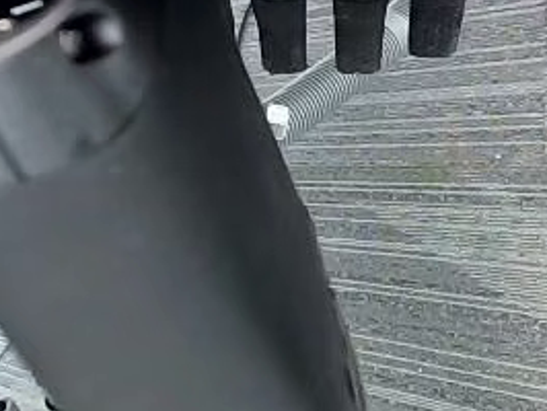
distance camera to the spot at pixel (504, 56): 24.7 in
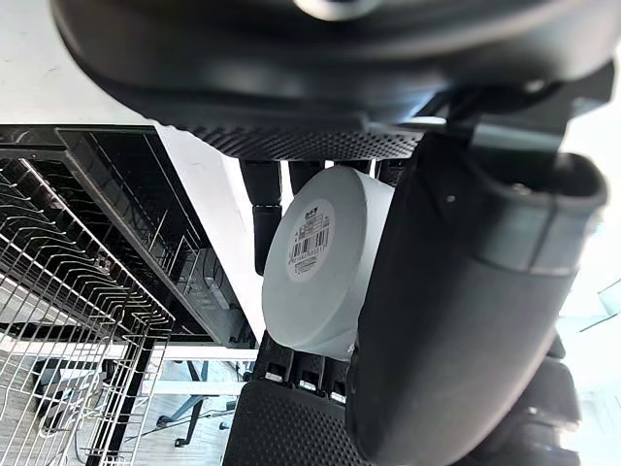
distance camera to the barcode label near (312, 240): 3.9 in
